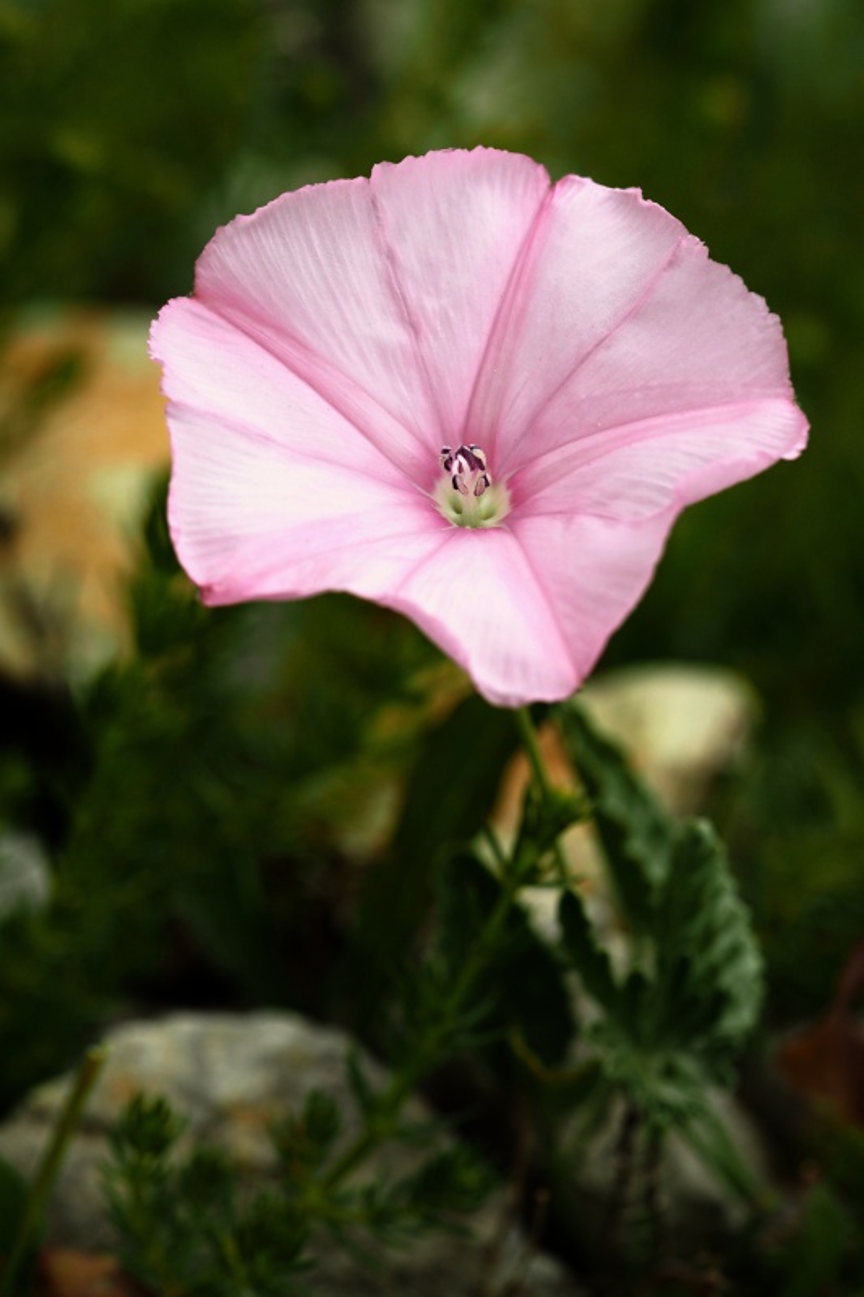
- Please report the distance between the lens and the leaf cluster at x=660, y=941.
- It's roughly 6.3 inches from the lens.
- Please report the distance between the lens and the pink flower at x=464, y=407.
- It's roughly 6.0 inches from the lens.
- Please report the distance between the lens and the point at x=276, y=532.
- It's roughly 5.3 inches from the lens.
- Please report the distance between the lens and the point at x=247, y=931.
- It's roughly 8.4 inches from the lens.
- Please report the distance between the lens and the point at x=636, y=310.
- It's roughly 5.7 inches from the lens.
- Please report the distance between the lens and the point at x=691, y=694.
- It's roughly 9.4 inches from the lens.
